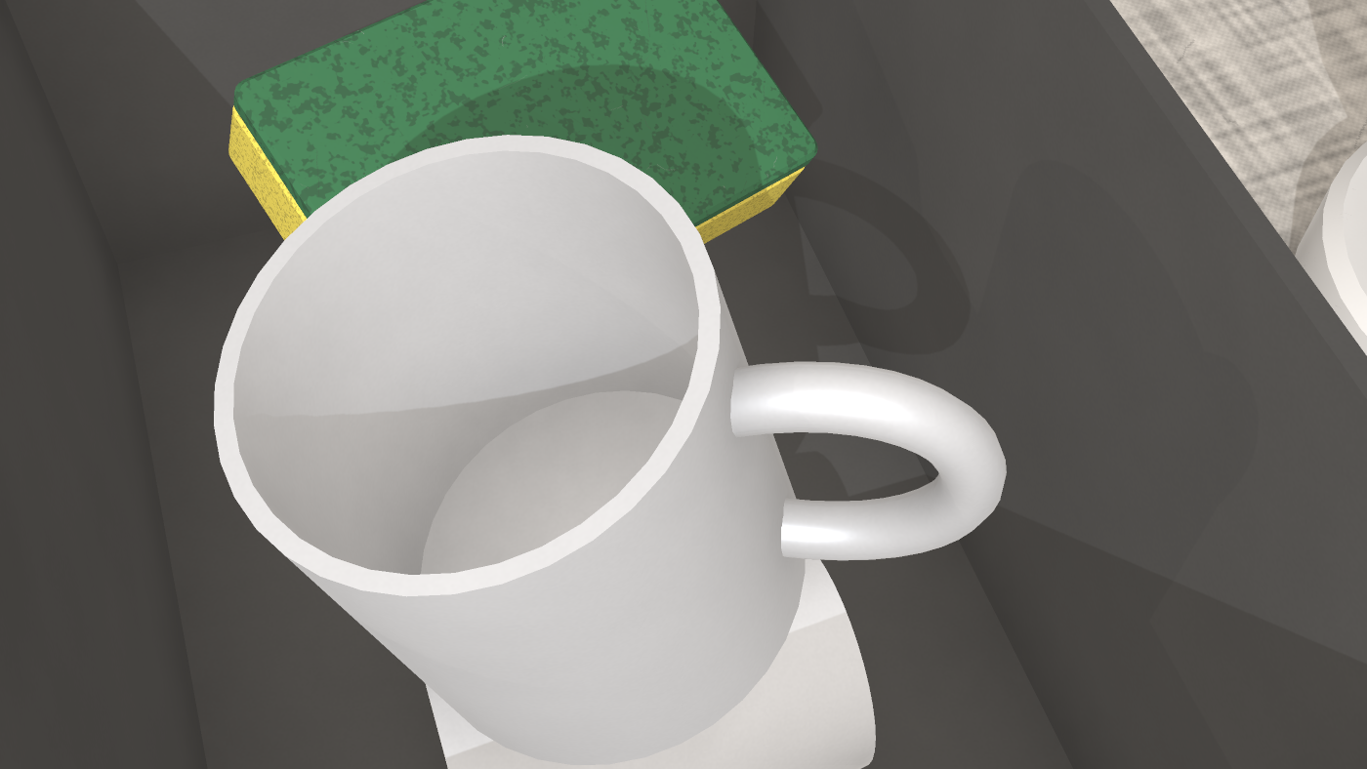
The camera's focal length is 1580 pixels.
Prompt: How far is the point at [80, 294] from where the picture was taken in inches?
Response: about 14.3 in

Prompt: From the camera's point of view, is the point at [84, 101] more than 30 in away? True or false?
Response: false

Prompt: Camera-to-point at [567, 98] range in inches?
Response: about 13.1 in

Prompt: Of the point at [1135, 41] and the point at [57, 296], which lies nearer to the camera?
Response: the point at [1135, 41]

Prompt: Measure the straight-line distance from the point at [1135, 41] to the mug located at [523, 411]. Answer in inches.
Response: about 5.1 in

